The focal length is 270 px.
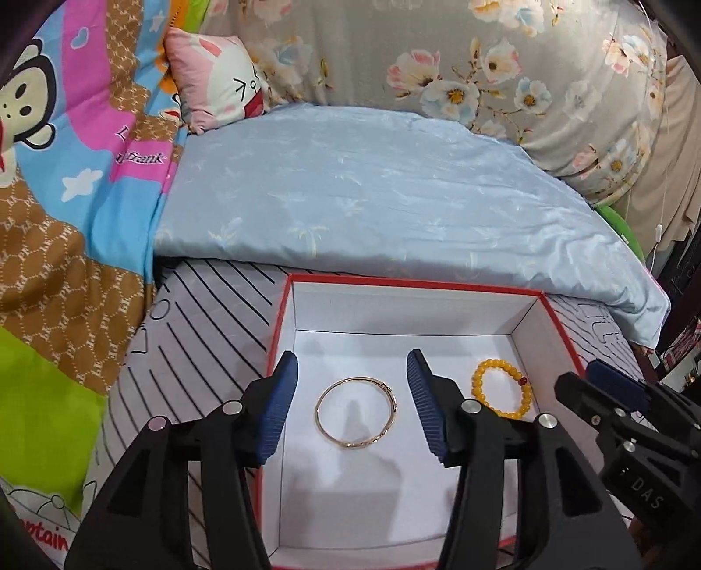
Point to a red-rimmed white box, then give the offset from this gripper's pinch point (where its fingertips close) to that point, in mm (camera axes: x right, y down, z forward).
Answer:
[285,316], offset (-42, -15, 39)

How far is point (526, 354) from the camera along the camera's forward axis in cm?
22.0

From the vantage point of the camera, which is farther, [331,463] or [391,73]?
[391,73]

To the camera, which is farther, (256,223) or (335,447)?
(256,223)

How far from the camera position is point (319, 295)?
0.660ft

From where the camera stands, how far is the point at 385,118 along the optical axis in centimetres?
77.2

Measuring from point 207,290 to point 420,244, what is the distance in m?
0.228

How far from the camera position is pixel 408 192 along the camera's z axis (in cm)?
38.1

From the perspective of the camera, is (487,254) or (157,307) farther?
(487,254)

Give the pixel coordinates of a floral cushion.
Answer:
(482, 66)

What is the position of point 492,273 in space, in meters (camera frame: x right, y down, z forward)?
(0.162, -0.013, 0.277)

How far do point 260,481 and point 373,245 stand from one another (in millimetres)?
230

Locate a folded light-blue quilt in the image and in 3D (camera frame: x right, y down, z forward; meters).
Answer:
(373, 197), at (0.030, -0.116, 0.347)

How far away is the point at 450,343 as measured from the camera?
0.237 m

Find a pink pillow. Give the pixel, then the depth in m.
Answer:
(215,83), 0.497 m

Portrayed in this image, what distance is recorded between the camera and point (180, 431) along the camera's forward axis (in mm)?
66

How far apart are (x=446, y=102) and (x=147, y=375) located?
109.5 cm

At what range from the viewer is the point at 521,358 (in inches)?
8.93

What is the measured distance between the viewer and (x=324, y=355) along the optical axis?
215mm

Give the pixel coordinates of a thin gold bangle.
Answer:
(356, 412)

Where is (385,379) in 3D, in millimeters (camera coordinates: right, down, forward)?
(28, 75, 204)

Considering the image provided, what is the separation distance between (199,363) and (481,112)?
3.685ft

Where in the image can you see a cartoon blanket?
(66, 176)
